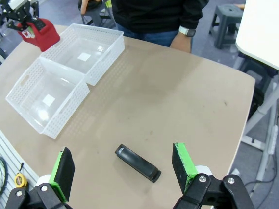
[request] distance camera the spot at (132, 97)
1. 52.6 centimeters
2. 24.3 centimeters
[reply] 1
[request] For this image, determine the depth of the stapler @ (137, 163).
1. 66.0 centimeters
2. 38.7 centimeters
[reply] 2
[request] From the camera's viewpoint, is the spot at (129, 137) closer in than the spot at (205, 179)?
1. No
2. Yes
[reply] 1
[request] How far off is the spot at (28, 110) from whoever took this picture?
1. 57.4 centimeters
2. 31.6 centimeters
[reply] 1
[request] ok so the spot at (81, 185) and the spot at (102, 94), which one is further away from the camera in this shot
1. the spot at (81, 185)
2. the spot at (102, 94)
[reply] 2
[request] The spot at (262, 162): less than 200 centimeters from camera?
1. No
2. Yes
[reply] 2
